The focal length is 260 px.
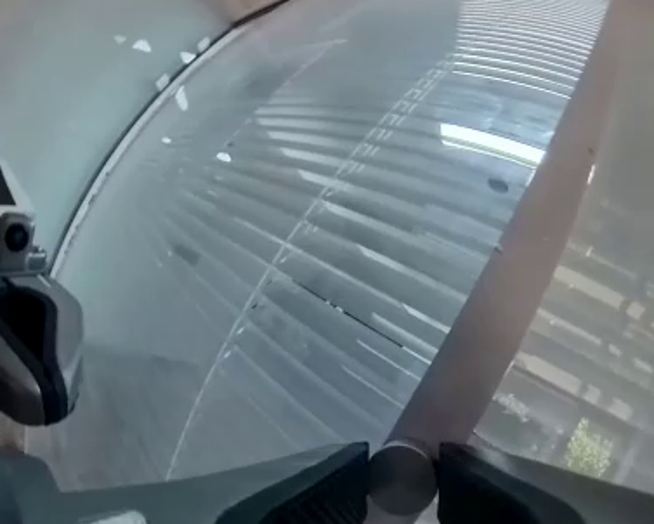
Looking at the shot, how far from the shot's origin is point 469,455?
59 millimetres

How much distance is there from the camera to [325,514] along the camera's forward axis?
0.062 meters

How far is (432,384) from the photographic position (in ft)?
0.316

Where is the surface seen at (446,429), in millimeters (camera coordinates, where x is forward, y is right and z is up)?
(88, 48, -71)

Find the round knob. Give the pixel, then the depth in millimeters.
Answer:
[399, 478], 78 millimeters

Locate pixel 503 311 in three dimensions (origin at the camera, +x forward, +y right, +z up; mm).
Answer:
(91, 72, -19)

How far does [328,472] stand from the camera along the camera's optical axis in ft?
0.219

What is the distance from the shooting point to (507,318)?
0.293 ft

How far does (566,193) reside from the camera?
0.107m

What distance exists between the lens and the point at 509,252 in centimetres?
10.2

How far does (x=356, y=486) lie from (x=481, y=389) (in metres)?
0.066

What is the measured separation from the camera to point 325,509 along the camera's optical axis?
2.47 inches
